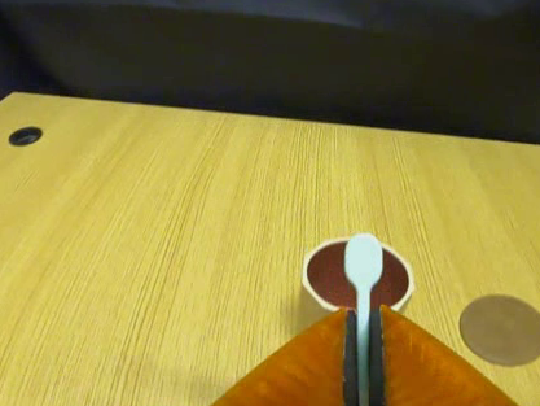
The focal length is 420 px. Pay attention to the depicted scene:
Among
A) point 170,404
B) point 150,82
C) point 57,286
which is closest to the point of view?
point 170,404

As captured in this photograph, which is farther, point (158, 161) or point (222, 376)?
point (158, 161)

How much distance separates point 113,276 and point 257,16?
1.335ft

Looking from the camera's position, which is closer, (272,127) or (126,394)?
(126,394)

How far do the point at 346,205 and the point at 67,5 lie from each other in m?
0.526

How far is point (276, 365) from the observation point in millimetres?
115

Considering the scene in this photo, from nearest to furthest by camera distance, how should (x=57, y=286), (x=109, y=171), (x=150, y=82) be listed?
(x=57, y=286), (x=109, y=171), (x=150, y=82)

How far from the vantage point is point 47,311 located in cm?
30.1

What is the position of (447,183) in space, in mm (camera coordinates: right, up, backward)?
(215, 24, -472)

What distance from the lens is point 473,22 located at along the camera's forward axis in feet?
1.523

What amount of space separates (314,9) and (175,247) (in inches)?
14.92

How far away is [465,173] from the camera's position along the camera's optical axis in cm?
49.2

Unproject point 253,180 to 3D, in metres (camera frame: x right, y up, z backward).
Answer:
(-0.019, 0.028, -0.467)

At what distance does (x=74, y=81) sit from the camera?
59.7 cm

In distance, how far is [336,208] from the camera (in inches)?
17.13

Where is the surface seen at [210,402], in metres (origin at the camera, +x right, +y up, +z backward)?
(-0.049, -0.158, -0.258)

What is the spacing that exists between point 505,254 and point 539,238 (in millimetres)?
62

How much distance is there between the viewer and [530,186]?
0.471 meters

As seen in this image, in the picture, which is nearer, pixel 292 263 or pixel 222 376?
pixel 222 376

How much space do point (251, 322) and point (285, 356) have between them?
205 millimetres

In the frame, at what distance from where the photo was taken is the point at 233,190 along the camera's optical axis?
1.486 ft

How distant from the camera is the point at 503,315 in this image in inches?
12.25

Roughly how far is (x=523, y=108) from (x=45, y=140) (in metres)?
0.703
